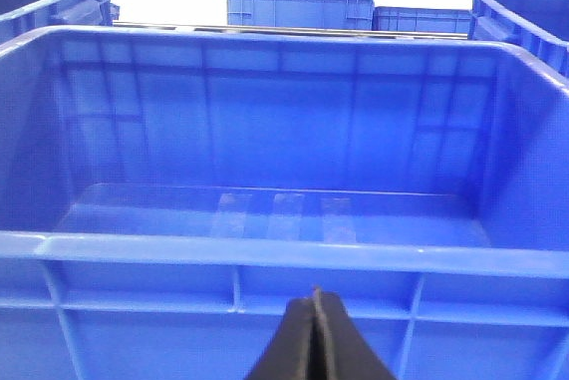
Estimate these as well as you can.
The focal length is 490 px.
the empty box seen at (289,253) approach depth from the fingertips = 5 cm
